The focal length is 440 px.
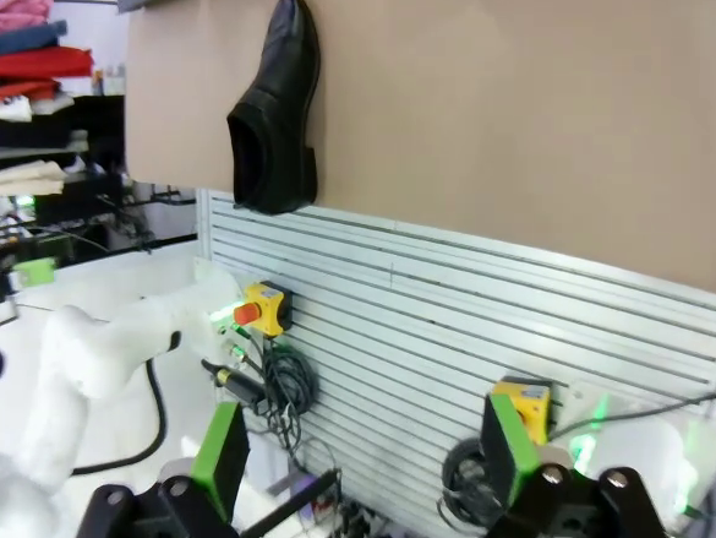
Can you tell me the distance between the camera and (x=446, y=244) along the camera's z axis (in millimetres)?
601

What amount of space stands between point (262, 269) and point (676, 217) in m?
0.72

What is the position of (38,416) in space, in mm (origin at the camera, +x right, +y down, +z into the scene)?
(-535, 242, 577)

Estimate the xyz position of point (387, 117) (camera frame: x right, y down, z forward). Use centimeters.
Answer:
(3.1, -16.2, 45.4)

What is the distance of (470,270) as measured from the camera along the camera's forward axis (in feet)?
1.93

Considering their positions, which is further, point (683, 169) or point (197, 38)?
point (197, 38)

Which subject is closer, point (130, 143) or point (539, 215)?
point (539, 215)

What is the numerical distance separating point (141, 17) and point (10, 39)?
1143mm

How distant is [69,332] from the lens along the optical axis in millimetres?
639

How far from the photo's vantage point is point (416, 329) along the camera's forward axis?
663 mm

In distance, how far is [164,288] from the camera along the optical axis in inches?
44.73

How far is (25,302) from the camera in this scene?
83.5 centimetres

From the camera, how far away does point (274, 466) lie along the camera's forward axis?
3.323ft

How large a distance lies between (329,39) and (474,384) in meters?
0.50

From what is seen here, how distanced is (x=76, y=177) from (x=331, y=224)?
2.68 m

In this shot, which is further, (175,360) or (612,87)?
(175,360)

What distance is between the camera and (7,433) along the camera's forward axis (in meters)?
0.80

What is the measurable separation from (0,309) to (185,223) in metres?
1.73

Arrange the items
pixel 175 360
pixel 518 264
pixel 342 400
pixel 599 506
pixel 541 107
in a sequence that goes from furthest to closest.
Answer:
pixel 175 360 > pixel 342 400 > pixel 518 264 > pixel 541 107 > pixel 599 506

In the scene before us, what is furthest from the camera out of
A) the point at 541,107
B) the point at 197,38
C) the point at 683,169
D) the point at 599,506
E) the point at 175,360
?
the point at 175,360

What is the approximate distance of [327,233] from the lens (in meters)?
0.73

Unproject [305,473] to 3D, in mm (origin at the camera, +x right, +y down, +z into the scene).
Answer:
(-120, 464, 932)

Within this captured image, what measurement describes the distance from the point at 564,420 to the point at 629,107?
1.328 ft
